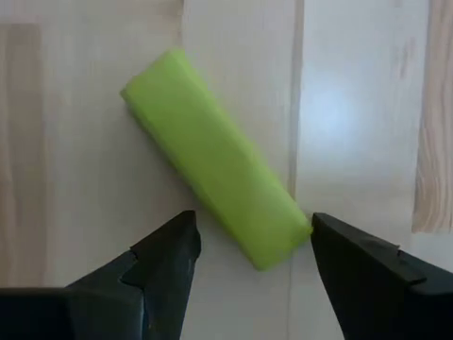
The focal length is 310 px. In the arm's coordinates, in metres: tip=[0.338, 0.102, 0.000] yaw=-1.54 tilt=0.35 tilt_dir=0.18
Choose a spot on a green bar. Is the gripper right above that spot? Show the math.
Green bar: at (215, 158)
Going straight down, the gripper lands at: (258, 222)
Error right in the image ≈ -0.014 m
Error up in the image ≈ 0.022 m
Image right, in the arm's axes = (cos(yaw), sin(yaw)) = (cos(-1.54), sin(-1.54)) = (0.031, -1.000)
Image up, in the arm's axes = (-sin(yaw), cos(yaw)) = (1.000, 0.031)
Move = error right × image right + error up × image up = -0.014 × (0.031, -1.000) + 0.022 × (1.000, 0.031) = (0.022, 0.015) m
Goal = tip + move = (0.338, 0.102) + (0.022, 0.015) = (0.360, 0.117) m
Distance to move = √(0.022² + 0.015²) = 0.027 m
Lined up (within 0.02 m)? 0.027 ≥ 0.02, so no
